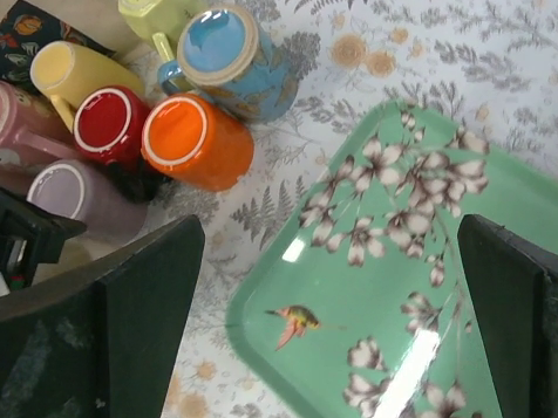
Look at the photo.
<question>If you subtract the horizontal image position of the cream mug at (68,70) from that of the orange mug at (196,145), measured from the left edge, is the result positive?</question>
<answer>yes</answer>
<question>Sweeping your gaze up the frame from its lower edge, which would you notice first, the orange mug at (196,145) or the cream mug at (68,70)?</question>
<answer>the orange mug</answer>
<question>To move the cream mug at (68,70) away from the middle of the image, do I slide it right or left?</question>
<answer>left</answer>
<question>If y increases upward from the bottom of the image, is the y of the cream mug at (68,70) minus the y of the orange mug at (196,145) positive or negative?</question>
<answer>positive</answer>
